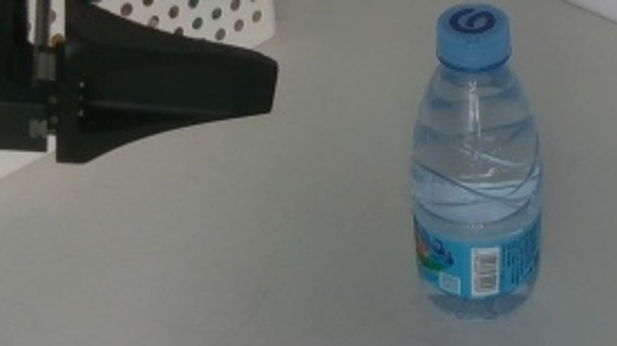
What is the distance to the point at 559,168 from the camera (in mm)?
603

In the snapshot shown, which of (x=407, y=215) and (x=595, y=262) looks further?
(x=407, y=215)

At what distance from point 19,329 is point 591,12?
0.44 meters

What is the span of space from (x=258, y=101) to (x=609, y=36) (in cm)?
42.4

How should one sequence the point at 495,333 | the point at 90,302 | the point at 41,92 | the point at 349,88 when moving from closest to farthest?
1. the point at 41,92
2. the point at 495,333
3. the point at 90,302
4. the point at 349,88

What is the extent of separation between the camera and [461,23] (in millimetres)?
426

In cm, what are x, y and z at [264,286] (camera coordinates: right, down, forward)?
(-2.4, 6.2, 55.7)

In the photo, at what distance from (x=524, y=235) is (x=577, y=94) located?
21.4cm

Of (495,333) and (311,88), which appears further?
(311,88)

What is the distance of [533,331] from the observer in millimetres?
510

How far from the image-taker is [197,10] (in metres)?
0.68

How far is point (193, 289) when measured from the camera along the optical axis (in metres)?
0.56

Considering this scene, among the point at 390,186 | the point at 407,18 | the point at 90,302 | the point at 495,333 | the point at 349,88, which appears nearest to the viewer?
the point at 495,333

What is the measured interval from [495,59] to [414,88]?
0.26 m

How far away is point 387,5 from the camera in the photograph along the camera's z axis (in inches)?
29.83

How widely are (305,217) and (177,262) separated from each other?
0.08 metres

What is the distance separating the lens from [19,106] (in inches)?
12.80

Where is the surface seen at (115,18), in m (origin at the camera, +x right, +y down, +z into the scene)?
(-0.061, -0.049, 0.346)

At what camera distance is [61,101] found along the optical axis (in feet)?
1.07

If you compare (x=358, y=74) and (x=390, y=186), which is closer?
(x=390, y=186)

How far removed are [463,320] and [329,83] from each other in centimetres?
23.1

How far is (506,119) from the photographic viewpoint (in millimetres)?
437

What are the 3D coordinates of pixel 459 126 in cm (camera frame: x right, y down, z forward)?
(6.5, -2.1, 43.5)
